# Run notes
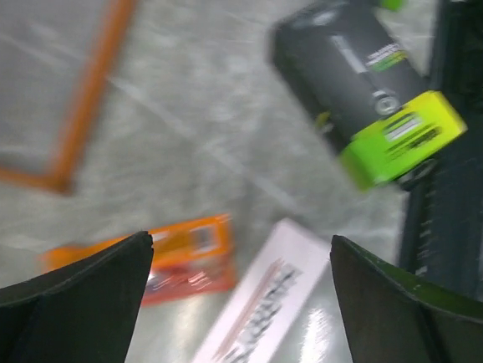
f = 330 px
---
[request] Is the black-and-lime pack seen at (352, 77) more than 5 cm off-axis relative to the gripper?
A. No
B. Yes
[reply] B.
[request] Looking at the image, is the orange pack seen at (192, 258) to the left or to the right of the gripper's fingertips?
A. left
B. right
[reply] A.
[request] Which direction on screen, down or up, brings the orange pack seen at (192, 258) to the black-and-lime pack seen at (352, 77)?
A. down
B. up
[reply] B.
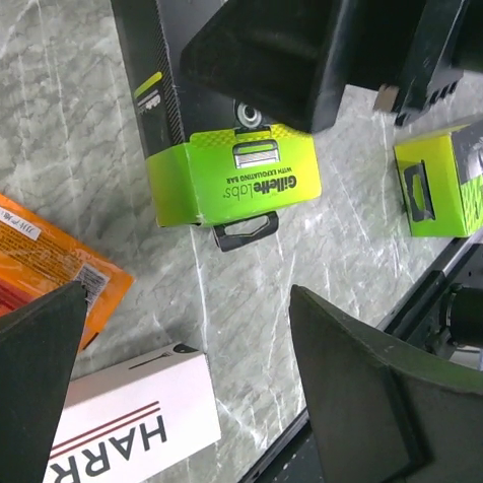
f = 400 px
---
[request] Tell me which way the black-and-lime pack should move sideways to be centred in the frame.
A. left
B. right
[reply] A.
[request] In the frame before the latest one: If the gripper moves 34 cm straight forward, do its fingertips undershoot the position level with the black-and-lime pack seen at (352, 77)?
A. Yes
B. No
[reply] B.
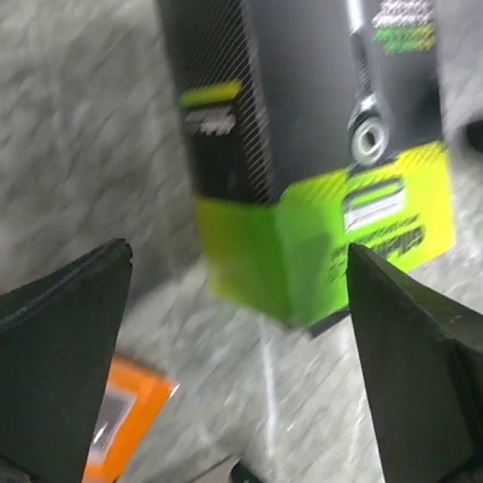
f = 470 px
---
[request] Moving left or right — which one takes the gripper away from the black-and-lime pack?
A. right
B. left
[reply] B.
